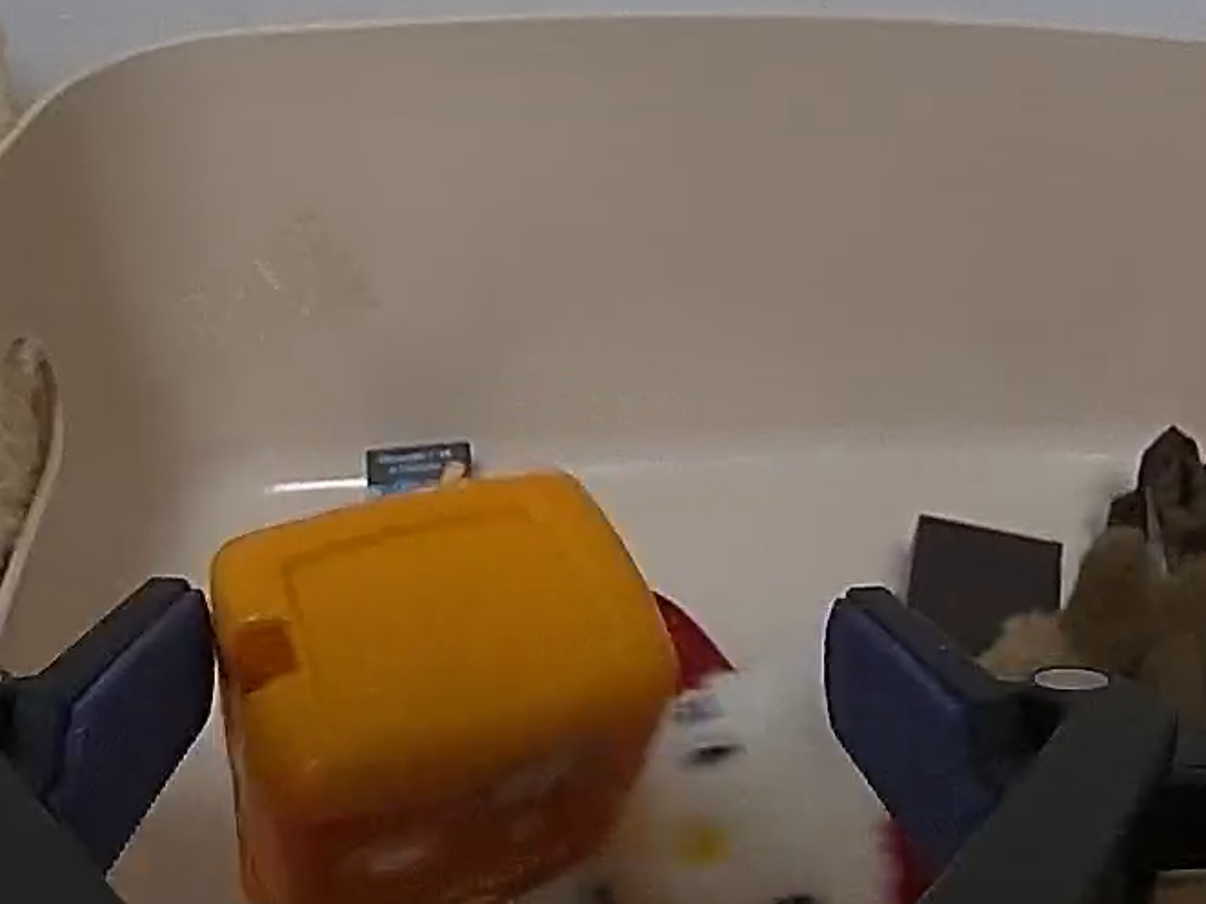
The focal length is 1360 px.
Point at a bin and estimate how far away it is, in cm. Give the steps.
Location: (710, 168)
Opposite edges: (702, 621), (716, 19)
Apparent size = √((716 − 702)² + (621 − 19)²) = 602 px
Physical size ≈ 13.4 cm
Distance from the camera = focal length × physical size ÷ apparent size = 1360 × 13.4 ÷ 602 = 30.3 cm
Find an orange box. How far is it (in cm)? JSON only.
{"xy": [428, 699], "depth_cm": 12.2}
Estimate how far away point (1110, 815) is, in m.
0.078
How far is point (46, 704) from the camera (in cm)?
10.5
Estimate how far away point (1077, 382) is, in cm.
32.7
